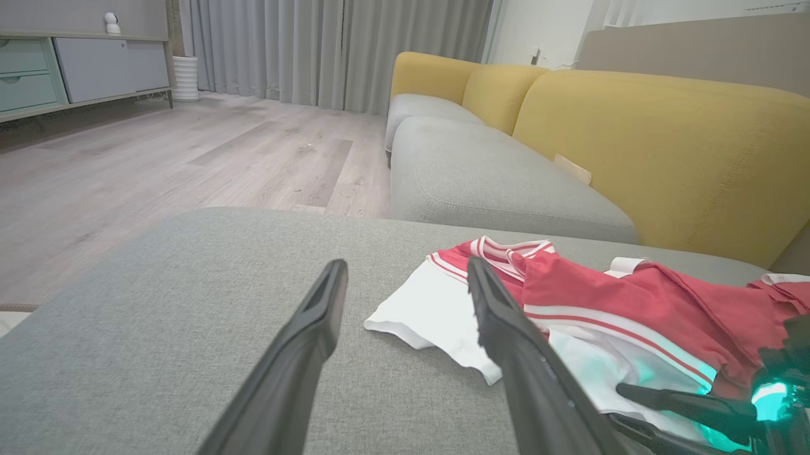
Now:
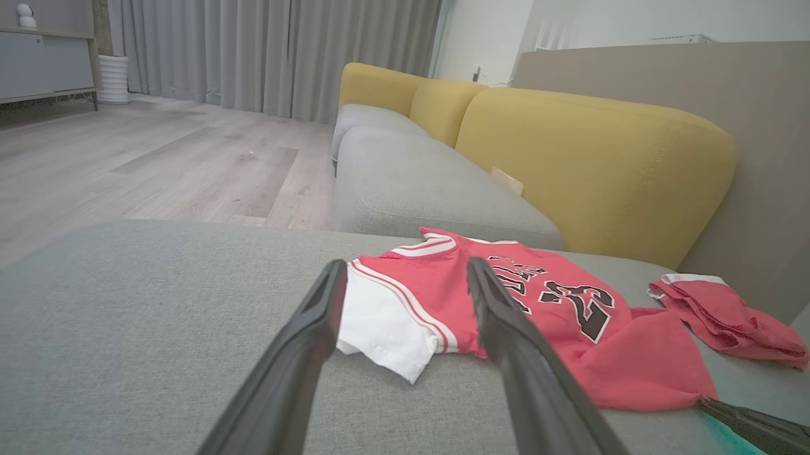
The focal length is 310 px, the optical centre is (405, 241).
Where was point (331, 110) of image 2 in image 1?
[383, 101]
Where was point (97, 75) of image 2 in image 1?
[172, 75]
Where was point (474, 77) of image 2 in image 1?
[533, 60]
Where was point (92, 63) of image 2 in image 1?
[167, 64]
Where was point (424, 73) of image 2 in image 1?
[477, 59]
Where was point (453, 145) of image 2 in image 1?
[510, 133]
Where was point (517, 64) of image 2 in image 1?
[583, 45]
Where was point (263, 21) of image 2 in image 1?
[318, 16]
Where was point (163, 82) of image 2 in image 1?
[228, 79]
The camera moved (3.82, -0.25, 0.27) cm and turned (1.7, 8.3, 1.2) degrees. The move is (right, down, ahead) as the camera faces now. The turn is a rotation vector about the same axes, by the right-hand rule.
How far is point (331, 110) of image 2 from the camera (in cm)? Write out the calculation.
Match in image 1: (383, 101)
Lens distortion: small
Without the rotation = (383, 101) rotated by (-1.7, -8.3, -1.2) degrees = (335, 110)
Parallax in x = 335 - 331 = 4 px, too small to triangulate
Depth ≈ 348.5 cm
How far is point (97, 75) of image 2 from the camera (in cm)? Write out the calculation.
Match in image 1: (172, 75)
Lens distortion: too large to triangulate
Depth ≈ 209.1 cm
